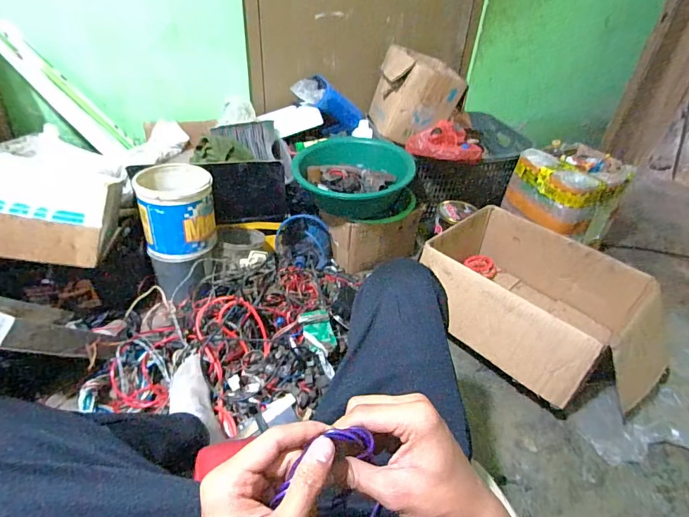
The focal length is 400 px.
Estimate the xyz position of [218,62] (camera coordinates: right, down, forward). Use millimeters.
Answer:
(-404, -632, 1274)

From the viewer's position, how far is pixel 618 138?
1651 mm

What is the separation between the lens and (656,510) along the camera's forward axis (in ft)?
2.510

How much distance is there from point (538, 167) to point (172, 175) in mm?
1085

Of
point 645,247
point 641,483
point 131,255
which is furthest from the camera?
point 645,247

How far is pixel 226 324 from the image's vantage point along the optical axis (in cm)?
94.6

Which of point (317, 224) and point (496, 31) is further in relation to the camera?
point (496, 31)

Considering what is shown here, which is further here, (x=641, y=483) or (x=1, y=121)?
(x=1, y=121)

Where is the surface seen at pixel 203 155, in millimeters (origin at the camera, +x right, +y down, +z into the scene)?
(-417, -308, 1184)

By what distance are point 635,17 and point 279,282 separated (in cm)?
159.8

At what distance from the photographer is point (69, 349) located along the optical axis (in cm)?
84.0

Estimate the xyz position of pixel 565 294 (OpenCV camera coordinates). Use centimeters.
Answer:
(66.8, 10.8, 118.8)

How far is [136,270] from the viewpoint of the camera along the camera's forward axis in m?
1.110

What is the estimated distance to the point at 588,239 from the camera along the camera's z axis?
135.7 centimetres

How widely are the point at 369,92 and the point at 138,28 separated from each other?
78.2cm

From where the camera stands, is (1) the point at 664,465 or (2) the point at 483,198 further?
(2) the point at 483,198

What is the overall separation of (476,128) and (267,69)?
2.747ft

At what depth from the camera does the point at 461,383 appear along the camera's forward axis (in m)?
0.977

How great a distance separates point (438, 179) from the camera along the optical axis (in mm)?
1338

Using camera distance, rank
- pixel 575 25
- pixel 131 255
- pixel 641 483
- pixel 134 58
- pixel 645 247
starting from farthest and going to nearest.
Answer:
pixel 575 25 > pixel 645 247 > pixel 134 58 > pixel 131 255 > pixel 641 483

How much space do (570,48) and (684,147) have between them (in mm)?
1124

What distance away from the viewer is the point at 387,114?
130.9cm

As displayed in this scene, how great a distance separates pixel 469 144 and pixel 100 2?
1189mm
